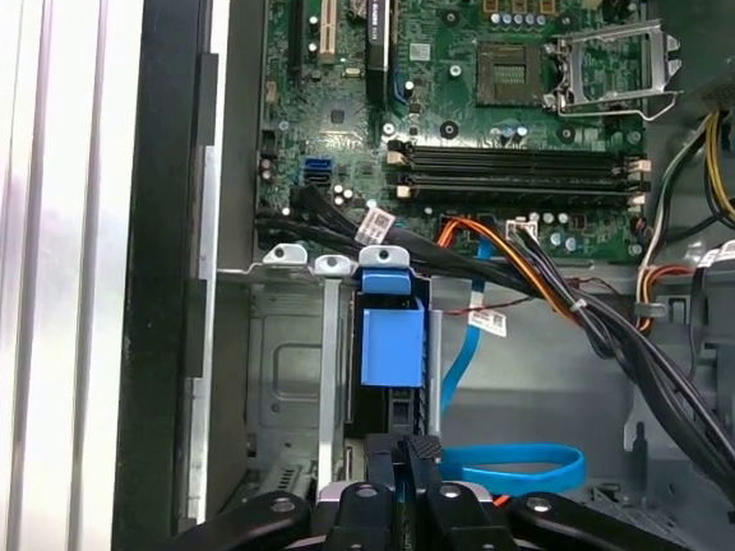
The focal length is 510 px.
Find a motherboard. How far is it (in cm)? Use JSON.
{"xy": [414, 72], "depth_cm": 32.5}
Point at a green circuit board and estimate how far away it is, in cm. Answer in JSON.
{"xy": [317, 111], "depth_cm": 32.3}
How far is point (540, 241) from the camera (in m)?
0.315
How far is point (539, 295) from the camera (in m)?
0.267
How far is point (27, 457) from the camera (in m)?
0.326
